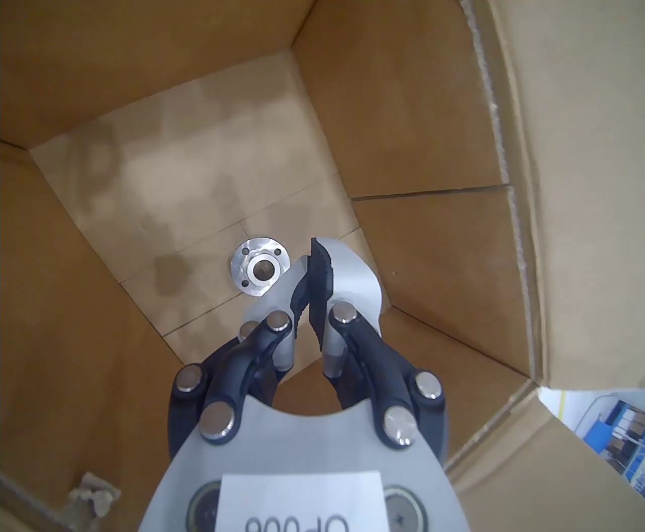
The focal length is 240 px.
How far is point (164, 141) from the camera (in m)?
0.188
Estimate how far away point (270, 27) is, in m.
0.160
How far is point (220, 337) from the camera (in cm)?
23.1
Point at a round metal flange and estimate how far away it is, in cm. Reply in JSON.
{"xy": [258, 263], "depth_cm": 22.6}
